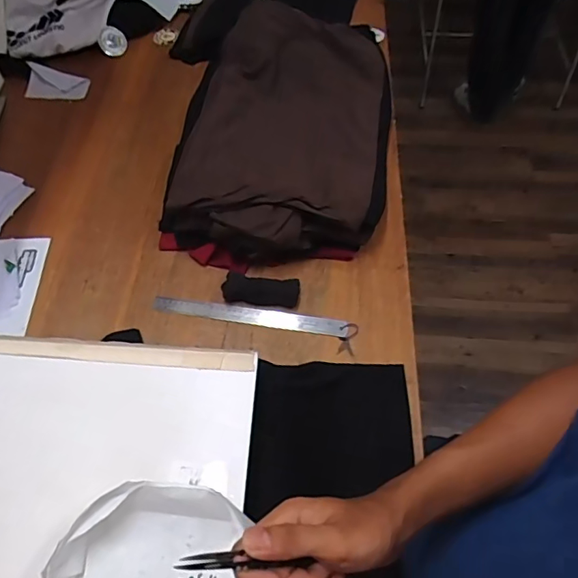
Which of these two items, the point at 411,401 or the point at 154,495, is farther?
the point at 411,401

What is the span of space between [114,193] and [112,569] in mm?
667

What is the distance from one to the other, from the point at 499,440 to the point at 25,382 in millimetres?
513

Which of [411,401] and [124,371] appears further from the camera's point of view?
[411,401]

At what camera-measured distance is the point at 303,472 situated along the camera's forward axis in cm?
67.5

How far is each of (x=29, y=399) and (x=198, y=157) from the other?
0.472 metres

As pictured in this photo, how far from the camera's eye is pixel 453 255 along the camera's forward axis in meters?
1.800

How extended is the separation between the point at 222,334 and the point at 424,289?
43.64 inches

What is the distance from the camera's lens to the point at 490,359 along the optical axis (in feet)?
5.246

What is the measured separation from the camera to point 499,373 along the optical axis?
155.4cm

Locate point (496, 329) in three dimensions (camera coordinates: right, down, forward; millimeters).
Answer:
(708, 140, 1670)

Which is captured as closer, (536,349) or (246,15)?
(246,15)

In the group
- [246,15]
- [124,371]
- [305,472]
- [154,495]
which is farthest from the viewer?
[246,15]

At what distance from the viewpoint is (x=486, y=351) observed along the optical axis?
162.5cm

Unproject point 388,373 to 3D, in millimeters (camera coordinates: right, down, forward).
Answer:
(153, 130, 748)

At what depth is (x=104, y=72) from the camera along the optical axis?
112.2cm

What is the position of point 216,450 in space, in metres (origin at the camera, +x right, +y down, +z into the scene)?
(-0.079, 0.176, 0.532)

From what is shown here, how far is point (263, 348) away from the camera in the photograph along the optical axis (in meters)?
0.783

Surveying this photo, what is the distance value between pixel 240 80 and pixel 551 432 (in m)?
0.805

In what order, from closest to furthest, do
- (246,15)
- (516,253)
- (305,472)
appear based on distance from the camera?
(305,472) → (246,15) → (516,253)

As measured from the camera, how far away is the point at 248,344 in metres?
0.795

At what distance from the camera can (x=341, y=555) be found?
1.073 ft

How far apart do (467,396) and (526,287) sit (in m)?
0.502
